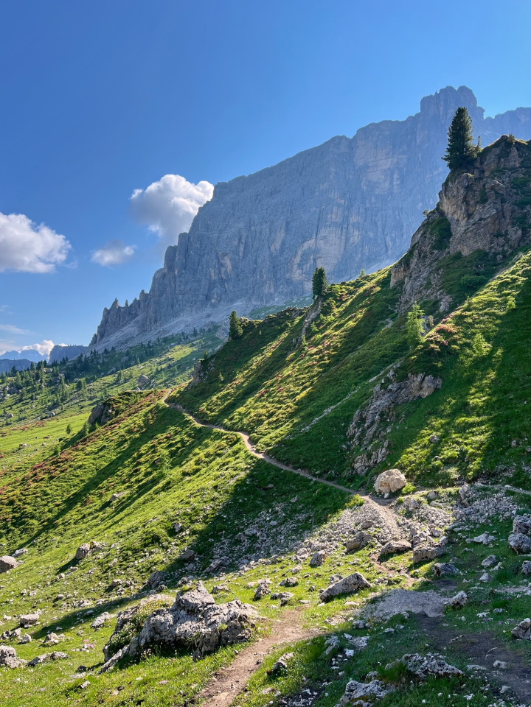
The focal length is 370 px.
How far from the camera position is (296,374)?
71.6m

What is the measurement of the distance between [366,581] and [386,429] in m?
20.5

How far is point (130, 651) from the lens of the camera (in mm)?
18672

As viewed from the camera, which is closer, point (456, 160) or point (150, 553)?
point (150, 553)

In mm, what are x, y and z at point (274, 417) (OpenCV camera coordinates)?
(1492, 10326, 59219)

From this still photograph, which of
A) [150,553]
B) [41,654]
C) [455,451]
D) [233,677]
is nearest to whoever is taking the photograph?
[233,677]

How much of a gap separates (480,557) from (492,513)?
4.61m

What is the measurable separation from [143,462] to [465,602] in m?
67.3

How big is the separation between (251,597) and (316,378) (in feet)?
145

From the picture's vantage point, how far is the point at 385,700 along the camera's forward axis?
10086 millimetres

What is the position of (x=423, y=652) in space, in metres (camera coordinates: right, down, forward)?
(5.18, 9.81, 11.97)

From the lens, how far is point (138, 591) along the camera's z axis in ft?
103

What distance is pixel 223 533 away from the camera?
117 ft

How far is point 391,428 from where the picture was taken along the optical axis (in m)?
38.0

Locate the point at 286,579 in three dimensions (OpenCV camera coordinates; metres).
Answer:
(1.38, 14.88, 24.08)

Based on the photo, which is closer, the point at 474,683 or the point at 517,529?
the point at 474,683

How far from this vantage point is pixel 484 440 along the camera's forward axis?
29016 mm

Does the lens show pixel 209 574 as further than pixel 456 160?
No

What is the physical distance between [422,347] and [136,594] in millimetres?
38593

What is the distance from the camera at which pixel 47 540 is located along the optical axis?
58750 mm

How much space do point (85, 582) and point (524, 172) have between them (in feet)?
316

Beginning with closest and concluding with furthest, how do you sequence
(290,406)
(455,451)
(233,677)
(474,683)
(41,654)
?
(474,683) → (233,677) → (41,654) → (455,451) → (290,406)

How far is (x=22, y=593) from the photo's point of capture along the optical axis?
38688mm
